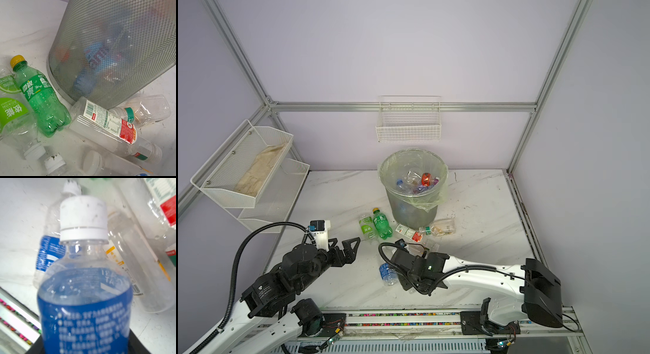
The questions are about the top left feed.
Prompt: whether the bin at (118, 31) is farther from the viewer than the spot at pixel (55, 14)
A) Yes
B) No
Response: B

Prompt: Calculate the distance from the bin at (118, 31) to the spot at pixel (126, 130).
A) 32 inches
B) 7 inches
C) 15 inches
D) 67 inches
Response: B

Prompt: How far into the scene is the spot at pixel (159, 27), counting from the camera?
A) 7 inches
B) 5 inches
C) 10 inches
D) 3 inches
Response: C

